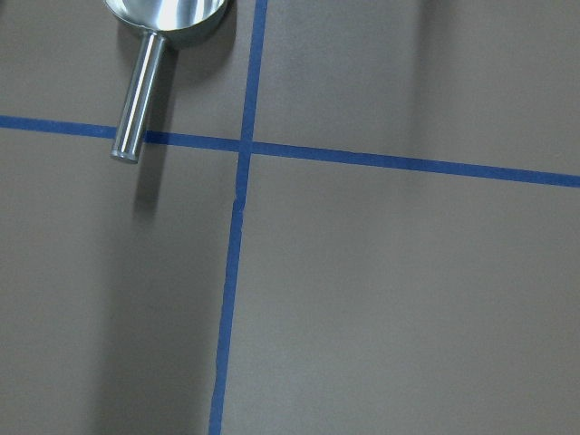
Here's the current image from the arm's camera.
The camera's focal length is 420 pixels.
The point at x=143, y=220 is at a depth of 343 mm.
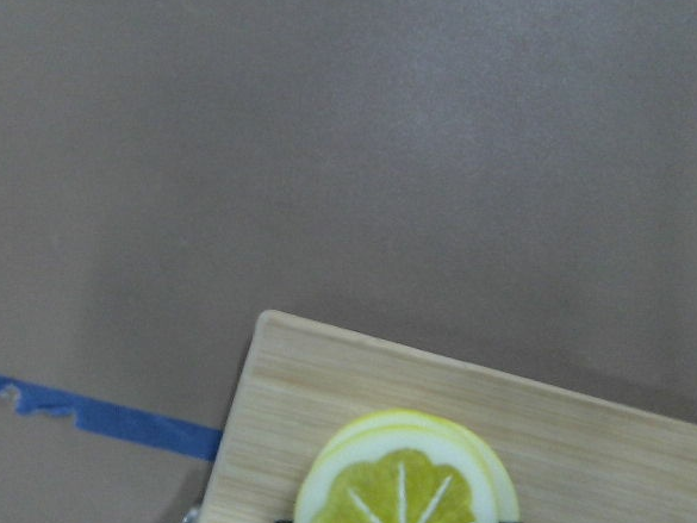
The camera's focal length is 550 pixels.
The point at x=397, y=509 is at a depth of 135 mm.
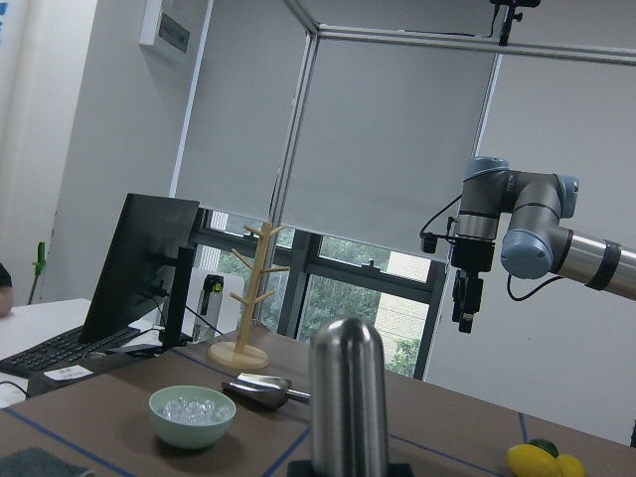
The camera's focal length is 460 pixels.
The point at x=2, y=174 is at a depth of 2277 mm.
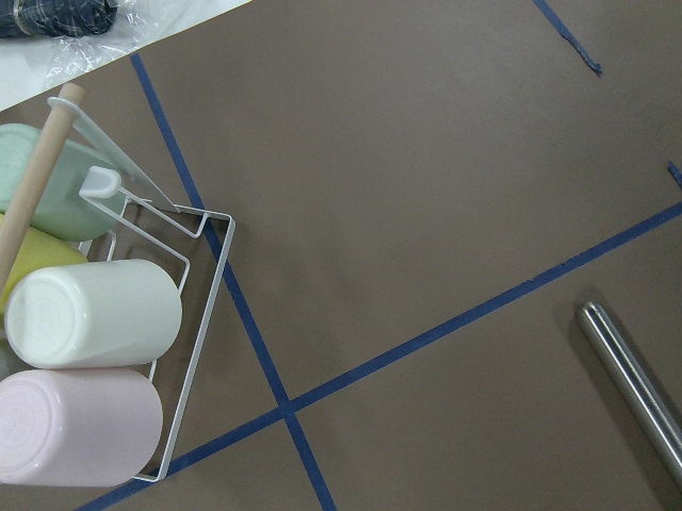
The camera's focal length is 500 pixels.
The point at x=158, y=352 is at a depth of 331 mm.
